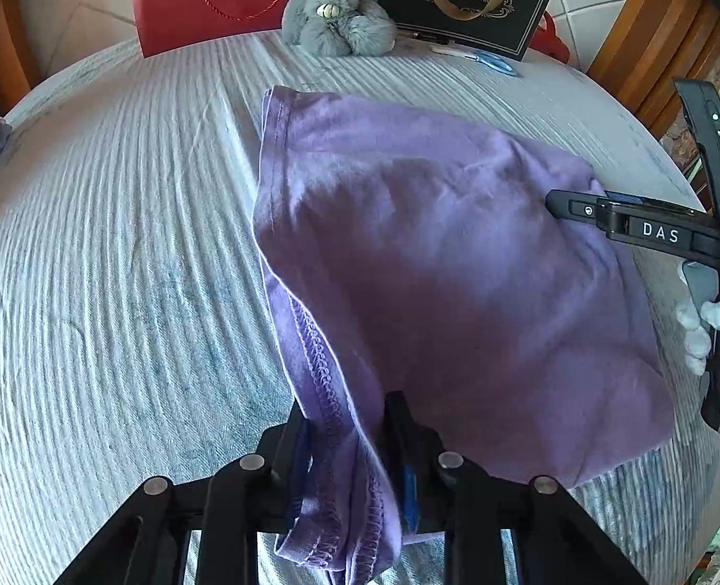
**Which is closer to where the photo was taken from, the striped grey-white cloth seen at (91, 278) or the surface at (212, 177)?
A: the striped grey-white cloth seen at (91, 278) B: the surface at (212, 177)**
A

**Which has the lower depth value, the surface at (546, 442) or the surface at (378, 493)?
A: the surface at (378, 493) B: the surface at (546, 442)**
A

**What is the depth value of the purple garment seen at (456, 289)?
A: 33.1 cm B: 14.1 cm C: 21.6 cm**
B

